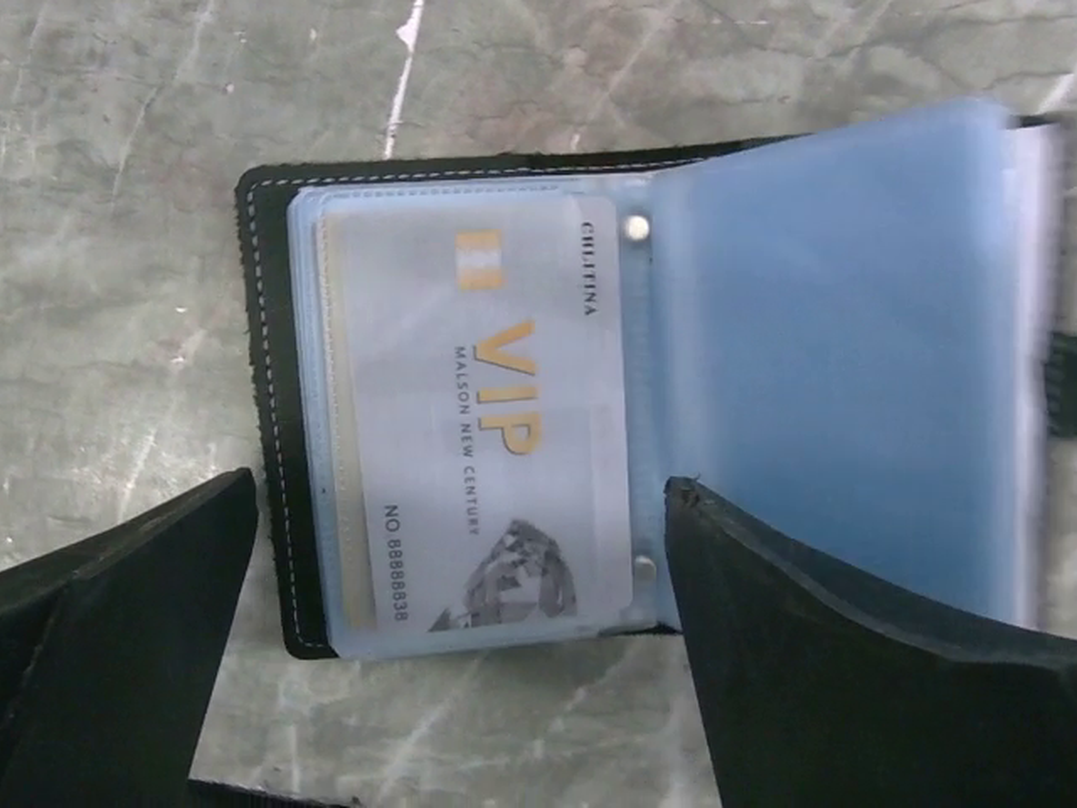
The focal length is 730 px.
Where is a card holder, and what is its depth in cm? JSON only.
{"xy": [742, 413], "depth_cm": 14.3}
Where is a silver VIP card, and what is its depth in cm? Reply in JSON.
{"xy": [470, 278], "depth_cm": 14.2}
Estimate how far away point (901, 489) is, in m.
0.13
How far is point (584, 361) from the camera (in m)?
0.15
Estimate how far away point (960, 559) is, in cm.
13.0
